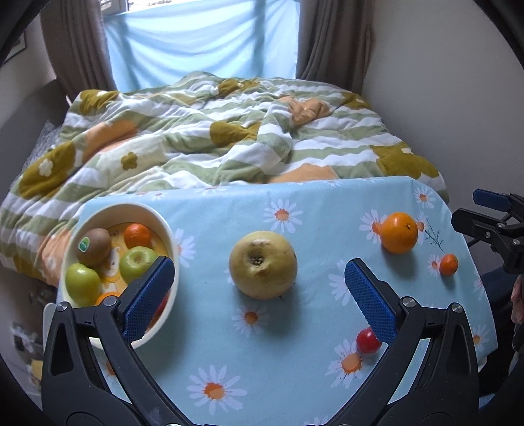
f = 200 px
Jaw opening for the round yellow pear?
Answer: about 0.066m
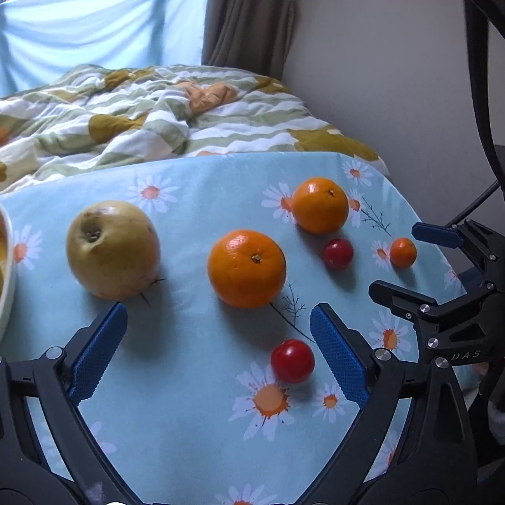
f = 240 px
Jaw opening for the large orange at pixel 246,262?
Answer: about 0.054m
